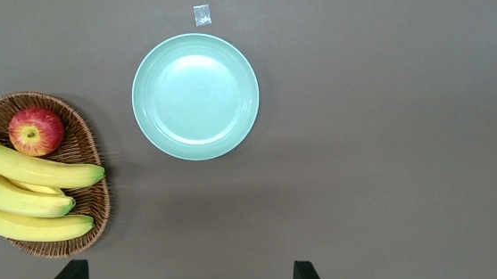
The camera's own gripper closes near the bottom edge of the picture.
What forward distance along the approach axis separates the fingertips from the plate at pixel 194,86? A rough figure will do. 40 centimeters
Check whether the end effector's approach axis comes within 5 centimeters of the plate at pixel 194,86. no
